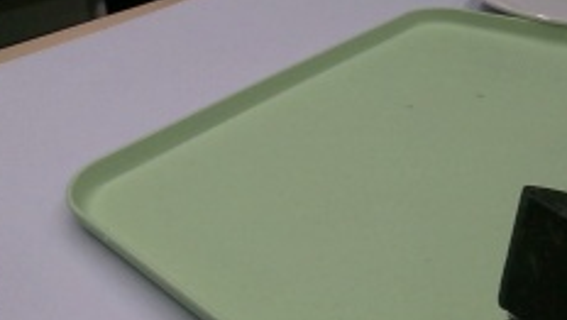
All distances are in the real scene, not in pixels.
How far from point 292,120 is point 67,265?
0.547 ft

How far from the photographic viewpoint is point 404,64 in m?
0.41

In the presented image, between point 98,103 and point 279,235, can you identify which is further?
point 98,103

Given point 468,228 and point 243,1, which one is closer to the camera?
point 468,228

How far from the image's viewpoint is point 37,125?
33.5 centimetres

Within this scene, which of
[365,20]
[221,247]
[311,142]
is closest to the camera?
[221,247]

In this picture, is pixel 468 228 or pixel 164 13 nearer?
pixel 468 228

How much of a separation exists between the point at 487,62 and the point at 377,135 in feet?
0.47

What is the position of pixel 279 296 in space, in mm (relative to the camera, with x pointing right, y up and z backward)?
(-2, -55, -211)

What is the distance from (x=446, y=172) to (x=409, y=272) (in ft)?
0.27

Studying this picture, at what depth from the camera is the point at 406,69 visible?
0.41 meters

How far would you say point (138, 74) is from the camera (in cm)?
40.7

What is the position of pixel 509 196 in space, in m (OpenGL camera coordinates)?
(0.108, -0.019, -0.274)

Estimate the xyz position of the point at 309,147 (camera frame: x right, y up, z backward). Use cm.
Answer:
(1.4, 0.6, -31.1)

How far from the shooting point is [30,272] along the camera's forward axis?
0.718ft

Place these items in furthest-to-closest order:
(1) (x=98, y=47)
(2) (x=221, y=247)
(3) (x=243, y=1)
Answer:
(3) (x=243, y=1)
(1) (x=98, y=47)
(2) (x=221, y=247)

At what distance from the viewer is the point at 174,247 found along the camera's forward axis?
0.23m

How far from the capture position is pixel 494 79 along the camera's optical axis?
1.285ft

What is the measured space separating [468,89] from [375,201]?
5.93 inches

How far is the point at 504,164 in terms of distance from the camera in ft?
0.98

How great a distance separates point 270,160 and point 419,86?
0.14m

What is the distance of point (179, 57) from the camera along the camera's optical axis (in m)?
0.44

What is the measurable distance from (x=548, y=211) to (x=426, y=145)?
8.94 inches
